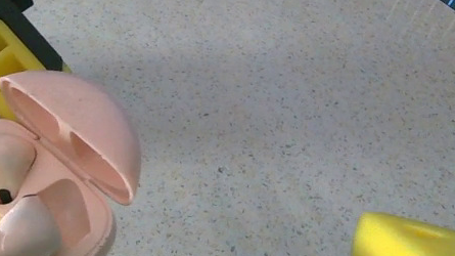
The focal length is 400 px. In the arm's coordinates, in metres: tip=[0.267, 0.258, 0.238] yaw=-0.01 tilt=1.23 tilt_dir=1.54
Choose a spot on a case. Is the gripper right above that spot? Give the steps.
Case: at (83, 137)
Going straight down, the gripper lands: below the image
Error right in the image ≈ -0.022 m
Error up in the image ≈ 0.015 m
Image right, in the arm's axes = (cos(yaw), sin(yaw)) = (cos(-0.01), sin(-0.01)) = (1.000, -0.010)
Image up, in the arm's axes = (-sin(yaw), cos(yaw)) = (0.010, 1.000)
Move = error right × image right + error up × image up = -0.022 × (1.000, -0.010) + 0.015 × (0.010, 1.000) = (-0.022, 0.015) m
New position = tip + move = (0.267, 0.258) + (-0.022, 0.015) = (0.245, 0.273) m
Distance to move = √((-0.022)² + 0.015²) = 0.027 m
Lined up (within 0.02 m)? 0.027 ≥ 0.02, so no
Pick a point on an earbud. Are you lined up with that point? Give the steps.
Earbud: at (3, 157)
Going straight down, the gripper lands: below the image
Error right in the image ≈ -0.043 m
Error up in the image ≈ 0.016 m
Image right, in the arm's axes = (cos(yaw), sin(yaw)) = (cos(-0.01), sin(-0.01)) = (1.000, -0.010)
Image up, in the arm's axes = (-sin(yaw), cos(yaw)) = (0.010, 1.000)
Move = error right × image right + error up × image up = -0.043 × (1.000, -0.010) + 0.016 × (0.010, 1.000) = (-0.043, 0.016) m
New position = tip + move = (0.267, 0.258) + (-0.043, 0.016) = (0.224, 0.274) m
Distance to move = √((-0.043)² + 0.016²) = 0.046 m
Lined up (within 0.02 m)? 0.046 ≥ 0.02, so no
